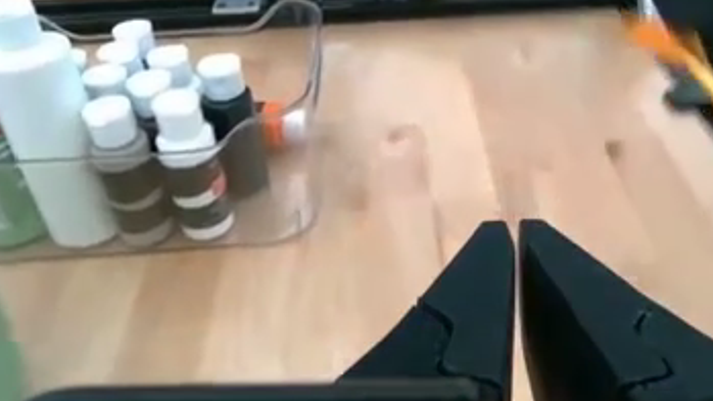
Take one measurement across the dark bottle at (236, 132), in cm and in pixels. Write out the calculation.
Actual size ≈ 9.7 cm
Edges: (211, 56), (256, 190)
Size in the image = √((256 - 211)² + (190 - 56)²) = 141 px
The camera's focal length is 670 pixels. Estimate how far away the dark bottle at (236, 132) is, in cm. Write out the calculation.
Depth = focal length × actual size / size in the image = 670 × 9.7 / 141 = 46.1 cm
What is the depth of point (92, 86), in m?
0.411
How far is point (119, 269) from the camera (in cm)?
42.7
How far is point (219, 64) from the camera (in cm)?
43.6
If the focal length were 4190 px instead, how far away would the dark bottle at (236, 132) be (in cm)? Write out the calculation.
Depth = focal length × actual size / size in the image = 4190 × 9.7 / 141 = 288.2 cm
